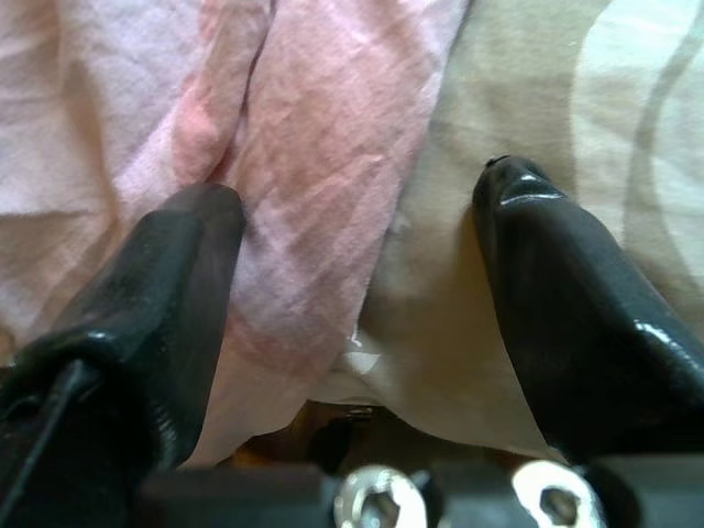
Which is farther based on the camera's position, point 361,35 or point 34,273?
point 34,273

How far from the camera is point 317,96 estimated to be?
3.46 inches

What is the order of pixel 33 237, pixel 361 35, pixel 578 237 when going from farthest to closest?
pixel 33 237, pixel 361 35, pixel 578 237

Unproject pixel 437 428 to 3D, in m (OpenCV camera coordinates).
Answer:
(0.023, 0.045, 0.115)

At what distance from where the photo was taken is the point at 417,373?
109 millimetres

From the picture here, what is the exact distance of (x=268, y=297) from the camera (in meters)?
0.10

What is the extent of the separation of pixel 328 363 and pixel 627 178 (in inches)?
3.00

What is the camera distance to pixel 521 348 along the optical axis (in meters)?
0.08

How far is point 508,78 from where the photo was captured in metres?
0.09

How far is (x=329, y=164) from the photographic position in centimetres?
9.0

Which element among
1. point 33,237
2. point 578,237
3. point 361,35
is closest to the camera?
point 578,237

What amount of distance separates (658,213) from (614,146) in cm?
1.6

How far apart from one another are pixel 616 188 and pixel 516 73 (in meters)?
0.03

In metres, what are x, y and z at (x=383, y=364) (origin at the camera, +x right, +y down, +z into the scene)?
(0.009, 0.026, 0.109)

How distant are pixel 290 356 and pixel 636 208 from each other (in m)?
0.08

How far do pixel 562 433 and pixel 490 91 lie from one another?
2.69 inches

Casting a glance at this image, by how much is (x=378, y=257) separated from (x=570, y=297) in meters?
0.05

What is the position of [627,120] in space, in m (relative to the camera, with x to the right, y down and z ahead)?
(0.057, -0.028, 0.088)

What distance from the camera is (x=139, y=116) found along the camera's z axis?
9.4 cm

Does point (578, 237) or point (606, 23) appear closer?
point (578, 237)

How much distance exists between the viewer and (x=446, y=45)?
8.4 centimetres

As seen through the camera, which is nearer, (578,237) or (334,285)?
(578,237)

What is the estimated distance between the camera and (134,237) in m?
0.07
